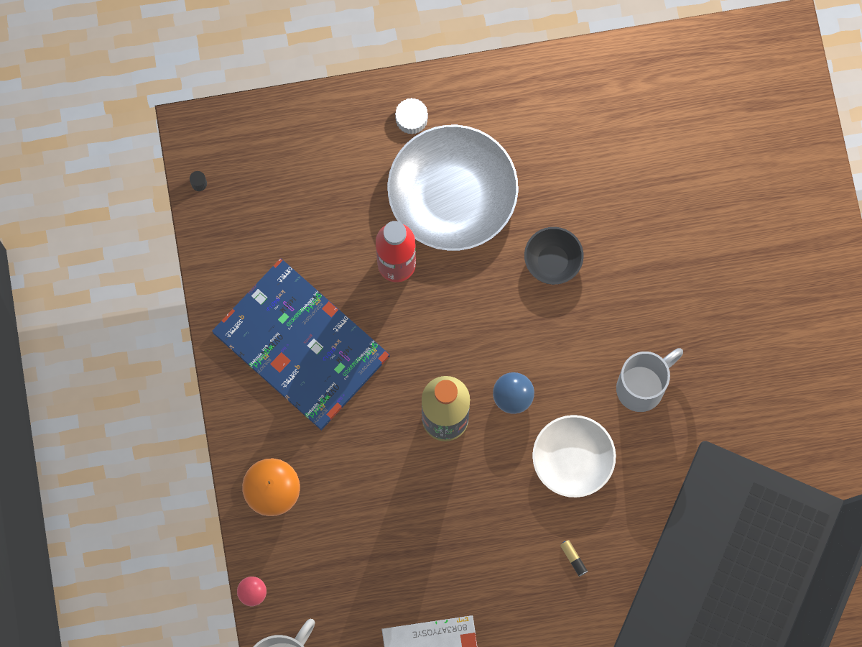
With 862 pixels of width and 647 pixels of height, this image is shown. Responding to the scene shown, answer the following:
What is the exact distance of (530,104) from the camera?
344.4 cm

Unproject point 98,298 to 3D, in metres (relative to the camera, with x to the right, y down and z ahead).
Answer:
(-0.554, -0.041, 4.038)

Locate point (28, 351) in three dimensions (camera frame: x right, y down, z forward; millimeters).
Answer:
(-668, 46, 4018)

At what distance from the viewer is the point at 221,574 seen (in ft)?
12.910

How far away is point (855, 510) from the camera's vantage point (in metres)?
3.217

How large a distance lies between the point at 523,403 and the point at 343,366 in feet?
0.839

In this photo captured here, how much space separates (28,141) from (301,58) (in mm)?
483

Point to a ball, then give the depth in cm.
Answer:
[513, 392], 329.3 cm

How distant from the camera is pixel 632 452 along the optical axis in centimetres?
333.2

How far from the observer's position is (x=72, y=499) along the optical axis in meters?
3.962

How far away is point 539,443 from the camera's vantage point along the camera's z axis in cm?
331.4

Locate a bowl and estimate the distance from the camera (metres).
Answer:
(574, 456), 3.327 metres

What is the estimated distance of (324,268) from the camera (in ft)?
11.123

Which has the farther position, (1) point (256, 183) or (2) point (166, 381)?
(2) point (166, 381)

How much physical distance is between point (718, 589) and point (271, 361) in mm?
685

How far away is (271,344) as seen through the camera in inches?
131.92

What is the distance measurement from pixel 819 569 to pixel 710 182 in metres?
0.566

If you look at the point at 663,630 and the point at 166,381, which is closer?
the point at 663,630
